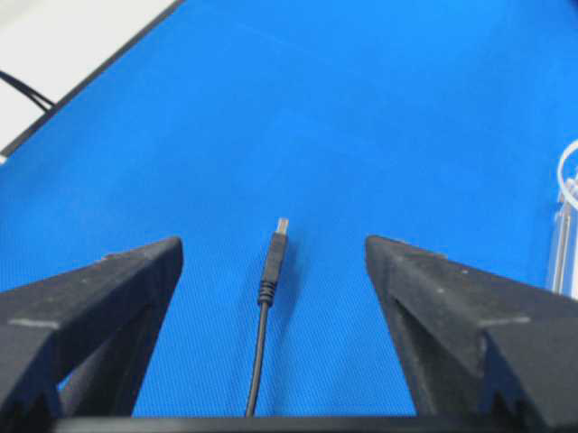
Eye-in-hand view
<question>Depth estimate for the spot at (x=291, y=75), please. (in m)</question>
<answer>0.371 meters.</answer>
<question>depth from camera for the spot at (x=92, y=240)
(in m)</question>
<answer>0.274 meters.</answer>
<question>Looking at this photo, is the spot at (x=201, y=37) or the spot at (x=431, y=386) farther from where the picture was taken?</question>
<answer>The spot at (x=201, y=37).</answer>
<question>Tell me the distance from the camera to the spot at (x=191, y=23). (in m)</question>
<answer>0.388 meters.</answer>
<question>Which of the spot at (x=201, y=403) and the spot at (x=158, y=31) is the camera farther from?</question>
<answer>The spot at (x=158, y=31).</answer>
